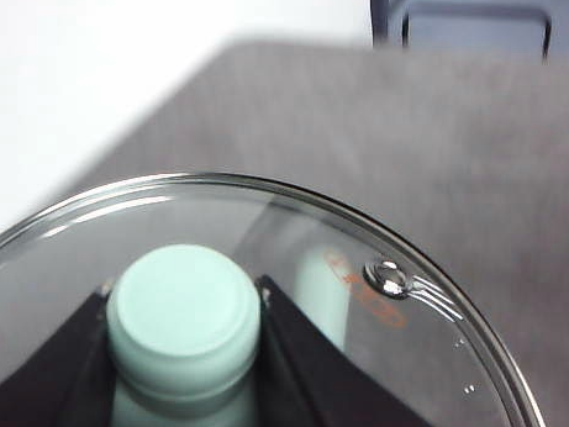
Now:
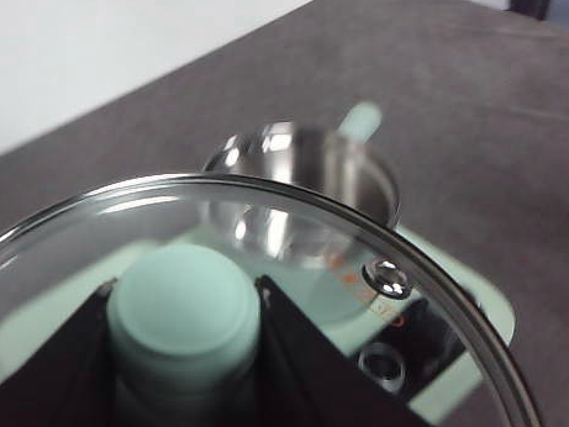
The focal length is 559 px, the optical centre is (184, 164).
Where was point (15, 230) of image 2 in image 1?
moved
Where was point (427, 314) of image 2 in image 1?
moved
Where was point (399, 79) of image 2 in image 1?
[319, 161]
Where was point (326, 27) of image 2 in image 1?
[206, 110]
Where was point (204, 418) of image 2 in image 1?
moved
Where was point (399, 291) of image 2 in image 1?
moved
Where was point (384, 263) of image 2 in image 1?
moved
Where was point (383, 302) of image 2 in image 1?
moved
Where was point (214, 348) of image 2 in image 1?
moved
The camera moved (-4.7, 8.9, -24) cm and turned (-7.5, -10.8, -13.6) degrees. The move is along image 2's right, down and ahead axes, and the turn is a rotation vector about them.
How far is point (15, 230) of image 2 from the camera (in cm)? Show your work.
In image 1: it moved, so can't triangulate
Depth ≈ 17.9 cm
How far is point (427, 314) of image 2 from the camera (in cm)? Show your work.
In image 1: it moved, so can't triangulate
Depth ≈ 16.4 cm
